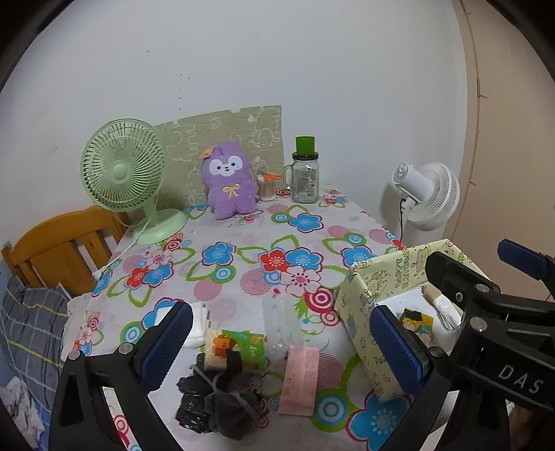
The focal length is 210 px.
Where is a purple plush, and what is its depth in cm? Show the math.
Location: (226, 177)
Edge pixels: (206, 185), (250, 174)
Apparent size = sqrt((250 - 206)^2 + (185 - 174)^2) = 45 px
True size ≈ 12.4 cm
Depth = focal length * true size / apparent size = 210 * 12.4 / 45 = 57.9 cm
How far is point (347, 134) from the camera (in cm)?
66.0
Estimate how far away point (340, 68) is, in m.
0.515
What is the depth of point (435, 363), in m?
0.055
